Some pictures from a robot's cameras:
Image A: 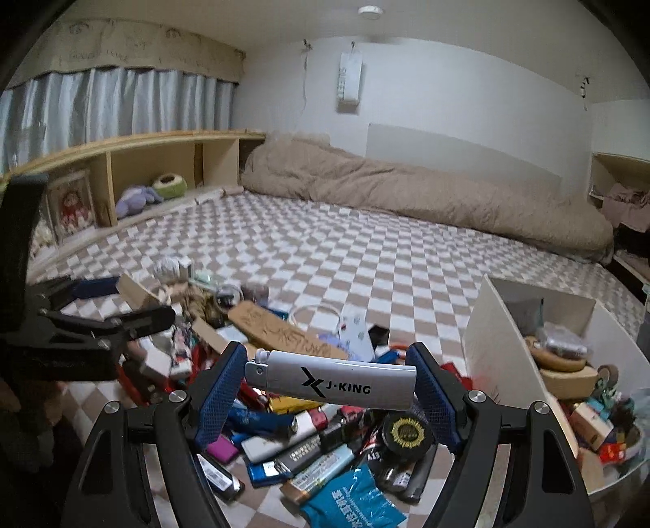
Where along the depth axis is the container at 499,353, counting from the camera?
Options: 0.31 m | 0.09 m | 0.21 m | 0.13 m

0.21 m

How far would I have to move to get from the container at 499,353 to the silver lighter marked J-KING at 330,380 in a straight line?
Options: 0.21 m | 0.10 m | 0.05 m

0.21 m

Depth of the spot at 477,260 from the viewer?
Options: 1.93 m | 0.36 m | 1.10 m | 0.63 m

0.63 m

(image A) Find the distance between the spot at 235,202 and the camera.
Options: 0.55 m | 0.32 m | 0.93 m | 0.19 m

0.93 m

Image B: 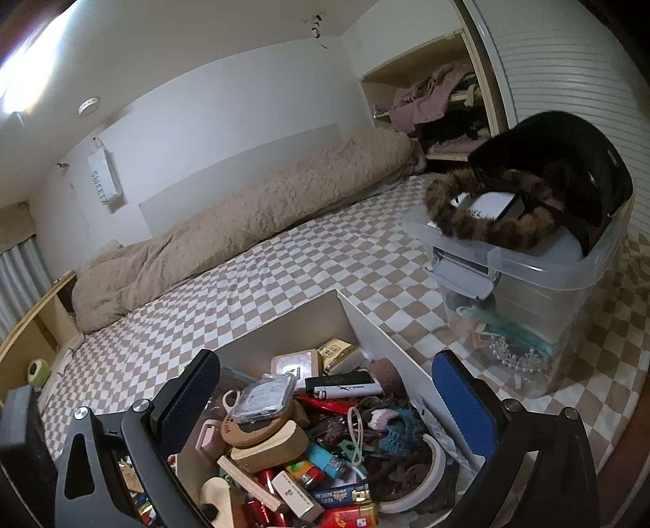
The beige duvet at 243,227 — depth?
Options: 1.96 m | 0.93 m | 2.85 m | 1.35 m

0.93 m

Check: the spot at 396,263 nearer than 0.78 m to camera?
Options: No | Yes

Yes

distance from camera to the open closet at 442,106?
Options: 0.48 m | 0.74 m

0.74 m

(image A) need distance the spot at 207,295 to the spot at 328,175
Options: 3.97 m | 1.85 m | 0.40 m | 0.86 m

0.86 m

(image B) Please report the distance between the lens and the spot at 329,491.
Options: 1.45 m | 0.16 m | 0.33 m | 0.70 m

0.16 m

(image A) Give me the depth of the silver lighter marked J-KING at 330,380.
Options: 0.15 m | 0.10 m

0.10 m

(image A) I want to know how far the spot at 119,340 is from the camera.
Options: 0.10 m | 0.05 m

0.10 m

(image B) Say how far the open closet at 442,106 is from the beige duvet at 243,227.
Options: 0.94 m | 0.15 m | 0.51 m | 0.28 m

0.94 m

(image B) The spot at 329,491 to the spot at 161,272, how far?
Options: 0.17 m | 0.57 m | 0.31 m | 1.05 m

1.05 m

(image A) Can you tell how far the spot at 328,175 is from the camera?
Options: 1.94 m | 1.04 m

1.04 m

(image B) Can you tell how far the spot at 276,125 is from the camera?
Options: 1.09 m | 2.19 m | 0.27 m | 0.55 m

1.09 m

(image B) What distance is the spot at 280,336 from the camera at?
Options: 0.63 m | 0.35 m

0.35 m

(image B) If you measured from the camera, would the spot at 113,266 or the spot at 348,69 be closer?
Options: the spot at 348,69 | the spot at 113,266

the spot at 113,266

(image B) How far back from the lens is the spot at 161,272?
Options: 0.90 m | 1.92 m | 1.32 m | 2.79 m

0.90 m

